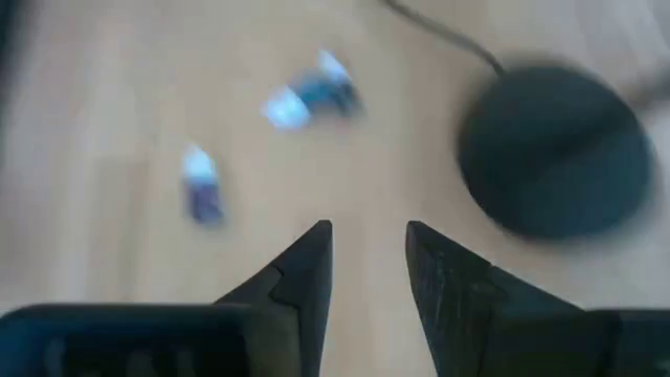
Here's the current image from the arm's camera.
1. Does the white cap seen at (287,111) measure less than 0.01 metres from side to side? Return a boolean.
false
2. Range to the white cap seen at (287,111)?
approximately 0.238 metres
